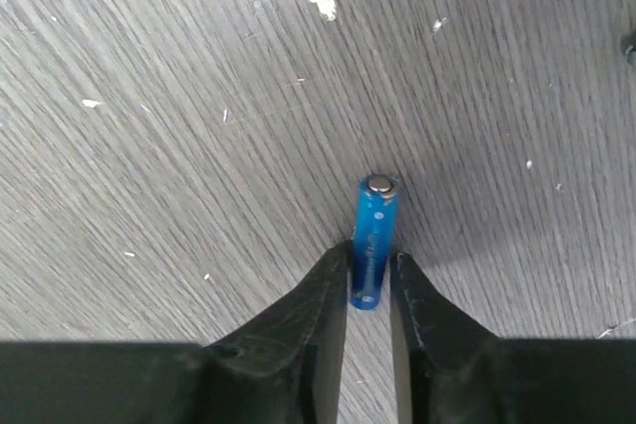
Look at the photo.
<question>Compute the depth of the bright blue battery in camera coordinates. (in centimetres)</question>
<answer>About 12.9 cm.</answer>
<question>Looking at the picture, what's the actual width of the bright blue battery in centimetres?</question>
<answer>Something like 1.0 cm.</answer>
